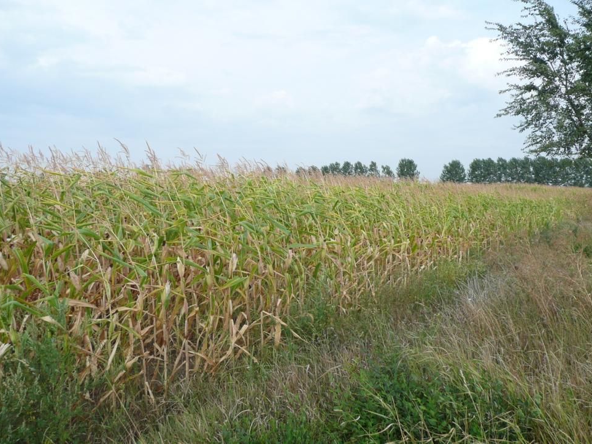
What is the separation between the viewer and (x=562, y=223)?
11.6 m

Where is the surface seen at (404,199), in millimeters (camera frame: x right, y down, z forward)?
(1896, -390, 7650)

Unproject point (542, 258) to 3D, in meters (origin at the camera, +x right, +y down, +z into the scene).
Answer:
(2.98, 0.44, 5.31)

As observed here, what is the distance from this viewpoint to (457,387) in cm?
231

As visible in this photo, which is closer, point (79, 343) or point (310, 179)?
point (79, 343)

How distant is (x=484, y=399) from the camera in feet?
7.41

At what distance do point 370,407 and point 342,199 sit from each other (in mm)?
4091

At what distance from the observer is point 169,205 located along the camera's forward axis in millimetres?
3941

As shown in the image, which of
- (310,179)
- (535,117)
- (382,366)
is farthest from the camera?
(535,117)

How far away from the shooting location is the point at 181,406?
2686 mm

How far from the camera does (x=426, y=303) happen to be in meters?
4.51

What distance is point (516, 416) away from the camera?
2156 mm

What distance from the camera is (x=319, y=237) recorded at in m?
4.73

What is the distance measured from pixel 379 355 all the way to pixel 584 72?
26.4 feet

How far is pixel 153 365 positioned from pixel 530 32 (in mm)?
9045

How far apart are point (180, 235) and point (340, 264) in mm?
1891

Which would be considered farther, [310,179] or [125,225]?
[310,179]

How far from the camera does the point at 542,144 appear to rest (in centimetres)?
888

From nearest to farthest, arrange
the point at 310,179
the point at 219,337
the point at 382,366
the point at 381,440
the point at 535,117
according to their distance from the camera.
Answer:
the point at 381,440 < the point at 382,366 < the point at 219,337 < the point at 310,179 < the point at 535,117

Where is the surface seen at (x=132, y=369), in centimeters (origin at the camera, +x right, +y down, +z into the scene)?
(-116, 104, 307)

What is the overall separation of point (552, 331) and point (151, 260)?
9.46ft

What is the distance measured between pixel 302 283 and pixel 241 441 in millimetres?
1886

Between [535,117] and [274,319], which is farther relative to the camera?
[535,117]
